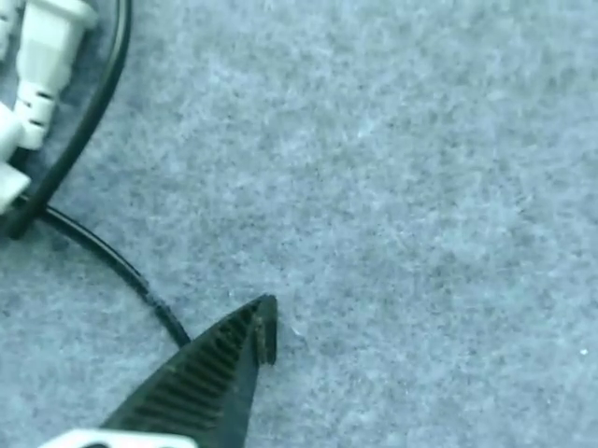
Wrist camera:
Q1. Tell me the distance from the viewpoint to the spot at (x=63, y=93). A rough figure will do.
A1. 11 cm.

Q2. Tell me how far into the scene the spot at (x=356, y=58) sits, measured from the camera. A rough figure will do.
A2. 12 cm.

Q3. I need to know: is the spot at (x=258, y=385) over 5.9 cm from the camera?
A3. Yes.

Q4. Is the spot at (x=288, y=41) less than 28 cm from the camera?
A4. Yes.

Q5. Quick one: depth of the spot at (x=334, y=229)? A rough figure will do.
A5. 12 cm.

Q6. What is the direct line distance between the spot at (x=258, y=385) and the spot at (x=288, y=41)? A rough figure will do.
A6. 10 cm.

